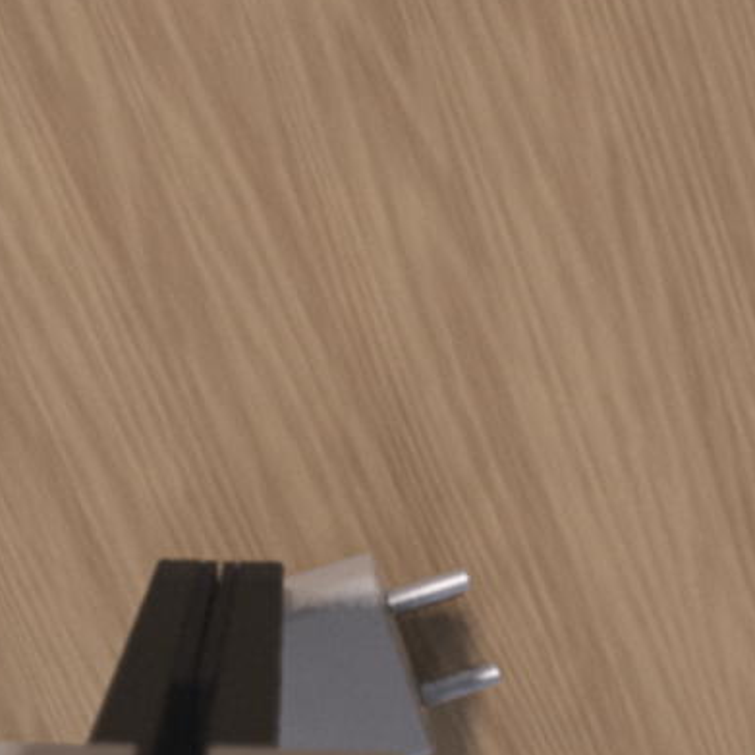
(1) As seen by the hand camera, should the hand move up or down to line up on the plug?
Solution: down
(2) As seen by the hand camera, should the hand move up or down to line up on the point at 418,671?
Solution: down
(3) As seen by the hand camera, should the hand move up or down to line up on the point at 495,6?
Solution: up
(4) Would a 1 centimetre advance of the TCP along its approach vector fall short of the plug? Reply YES or NO.
Solution: YES.
